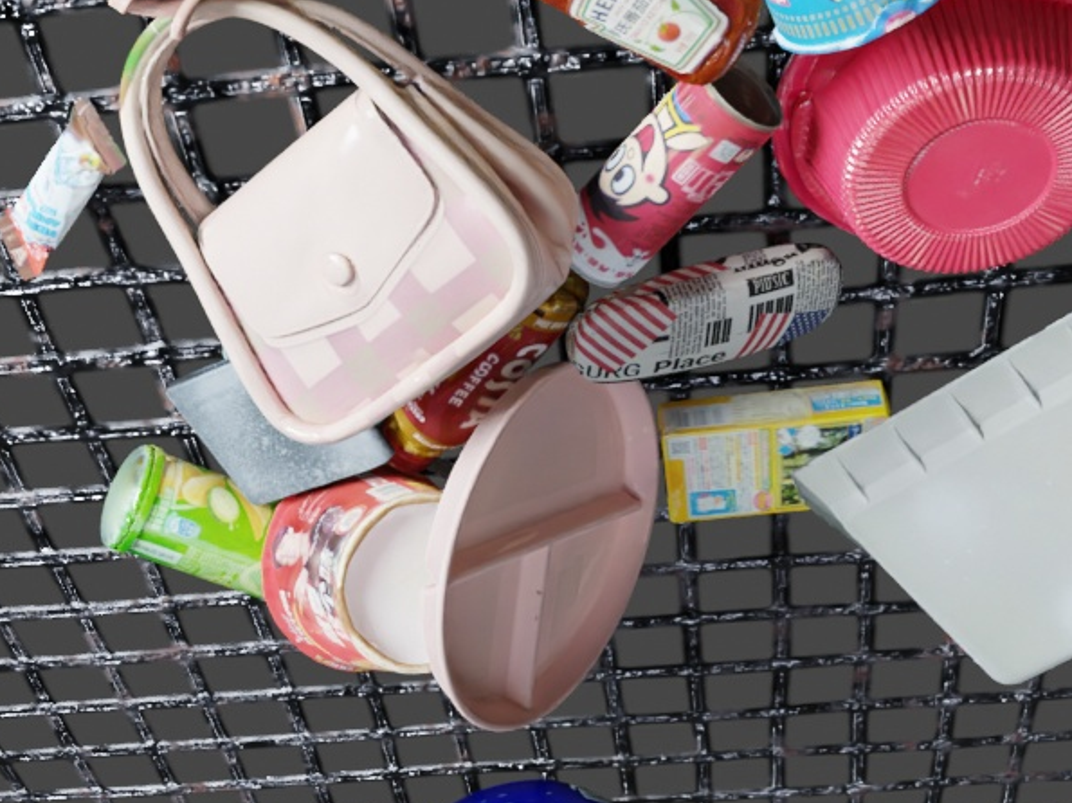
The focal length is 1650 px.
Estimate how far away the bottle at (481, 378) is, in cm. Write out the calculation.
Edge pixels: (391, 458), (583, 308)
Actual span parallel to the image plane ≈ 14.2 cm
Span in pixels = sqrt((583 - 391)^2 + (458 - 308)^2) = 244 px
Distance from the camera = focal length * actual span / span in pixels = 1650 * 14.2 / 244 = 96.0 cm
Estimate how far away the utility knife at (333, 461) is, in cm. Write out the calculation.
Edge pixels: (230, 408), (482, 414)
Actual span parallel to the image plane ≈ 15.8 cm
Span in pixels = sqrt((482 - 230)^2 + (414 - 408)^2) = 252 px
Distance from the camera = focal length * actual span / span in pixels = 1650 * 15.8 / 252 = 103.5 cm
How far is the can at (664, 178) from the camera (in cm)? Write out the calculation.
Edge pixels: (759, 79), (572, 270)
Actual span parallel to the image plane ≈ 14.0 cm
Span in pixels = sqrt((759 - 572)^2 + (270 - 79)^2) = 267 px
Distance from the camera = focal length * actual span / span in pixels = 1650 * 14.0 / 267 = 86.5 cm
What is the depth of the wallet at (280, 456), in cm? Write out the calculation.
Edge pixels: (168, 386), (369, 472)
Actual span parallel to the image plane ≈ 13.2 cm
Span in pixels = sqrt((369 - 168)^2 + (472 - 386)^2) = 219 px
Distance from the camera = focal length * actual span / span in pixels = 1650 * 13.2 / 219 = 99.5 cm
